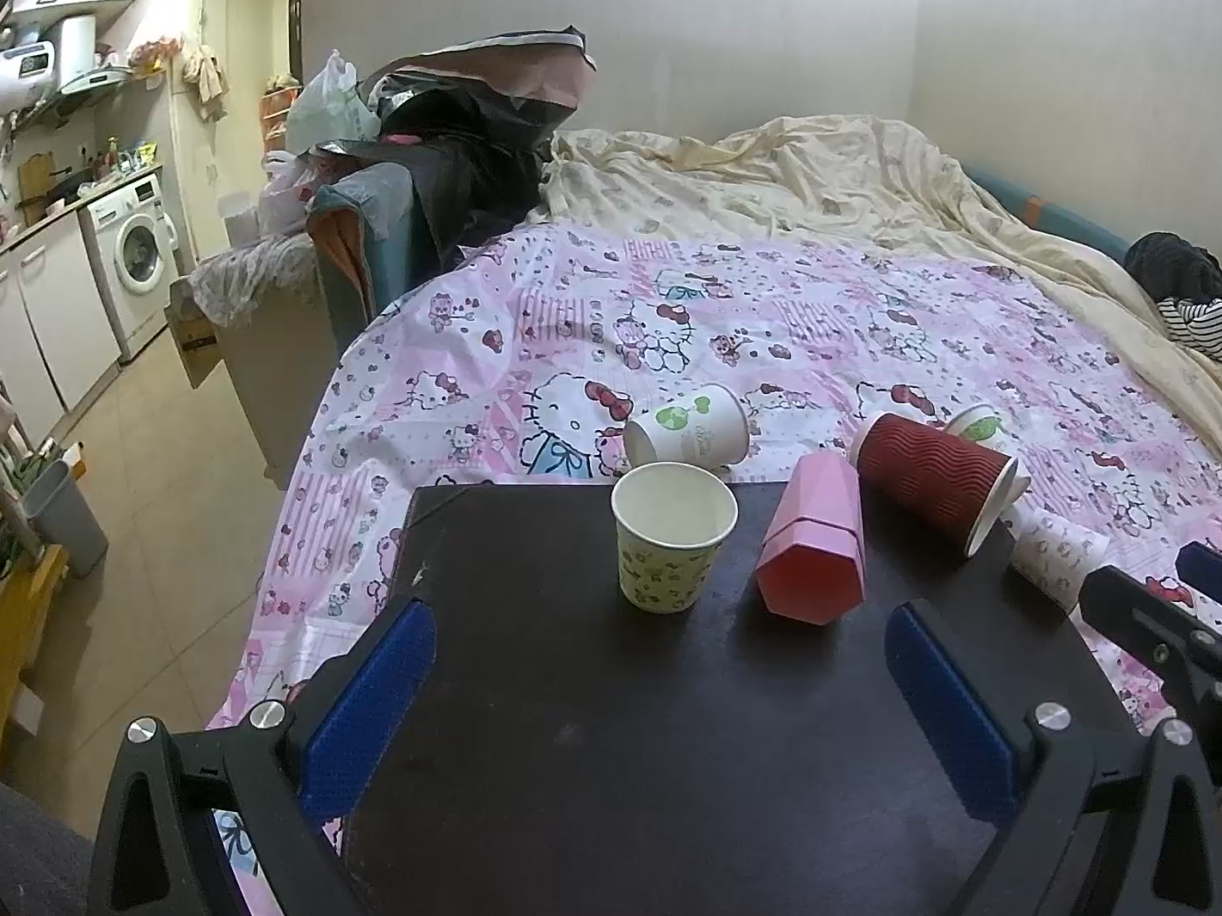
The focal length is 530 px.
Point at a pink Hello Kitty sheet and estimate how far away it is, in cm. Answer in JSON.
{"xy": [514, 369], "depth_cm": 53.2}
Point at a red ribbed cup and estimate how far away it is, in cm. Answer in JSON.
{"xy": [954, 482], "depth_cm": 34.7}
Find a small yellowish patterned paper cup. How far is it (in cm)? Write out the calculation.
Pixel: (677, 513)
Endpoints: (675, 463), (675, 612)
Apparent span = 612 - 463 = 149 px
Actual span ≈ 9.1 cm
Distance from the camera = focal length * actual span / apparent span = 530 * 9.1 / 149 = 32.4 cm
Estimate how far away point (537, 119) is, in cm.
103.1
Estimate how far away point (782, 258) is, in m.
0.87
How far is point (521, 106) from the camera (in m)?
1.01
